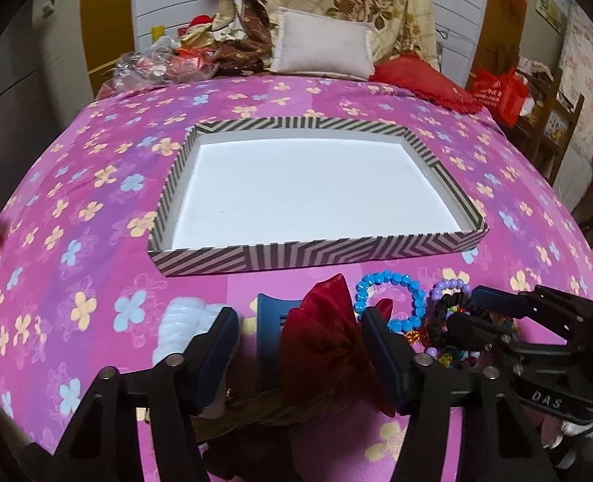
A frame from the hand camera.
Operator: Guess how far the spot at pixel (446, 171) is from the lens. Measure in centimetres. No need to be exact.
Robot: 27 cm
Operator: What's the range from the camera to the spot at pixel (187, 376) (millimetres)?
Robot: 66 mm
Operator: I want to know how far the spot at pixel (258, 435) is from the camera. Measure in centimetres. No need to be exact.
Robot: 12 cm
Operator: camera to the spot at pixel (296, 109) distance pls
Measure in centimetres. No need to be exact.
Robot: 42 cm
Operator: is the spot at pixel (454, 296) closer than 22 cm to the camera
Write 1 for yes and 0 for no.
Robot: 1
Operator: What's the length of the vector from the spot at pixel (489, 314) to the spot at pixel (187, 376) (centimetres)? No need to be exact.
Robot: 21 cm
